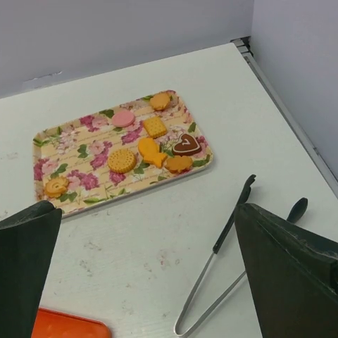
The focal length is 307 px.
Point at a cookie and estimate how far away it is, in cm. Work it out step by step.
Pixel: (122, 160)
Opposite edges: (107, 161), (136, 161)
Span in the image = 136 − 107 = 29 px
Real span ≈ 5.1 cm
Depth = focal length × real span ÷ span in the image = 307 × 5.1 ÷ 29 = 54.0 cm
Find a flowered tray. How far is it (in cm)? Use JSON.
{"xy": [81, 151], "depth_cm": 56.3}
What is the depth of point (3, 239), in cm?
9.5
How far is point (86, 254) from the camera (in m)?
0.436
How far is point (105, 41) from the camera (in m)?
0.696
